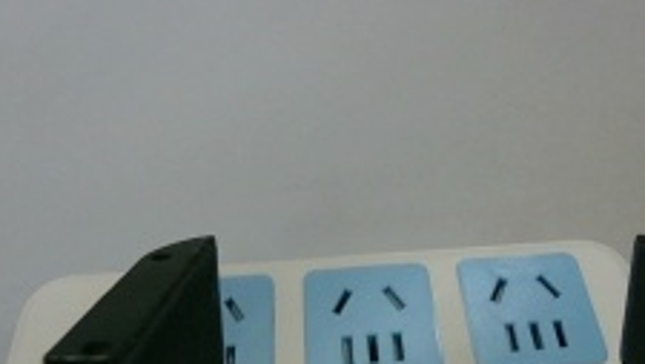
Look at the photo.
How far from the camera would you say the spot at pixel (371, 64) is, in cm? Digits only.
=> 27.8
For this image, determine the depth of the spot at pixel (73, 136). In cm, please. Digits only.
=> 25.4
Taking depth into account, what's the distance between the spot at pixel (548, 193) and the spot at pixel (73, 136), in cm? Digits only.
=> 18.4
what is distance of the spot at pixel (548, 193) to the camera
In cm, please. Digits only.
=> 22.4
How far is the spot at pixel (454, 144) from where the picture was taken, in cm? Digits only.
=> 24.3
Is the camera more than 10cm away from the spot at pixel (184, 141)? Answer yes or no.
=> yes
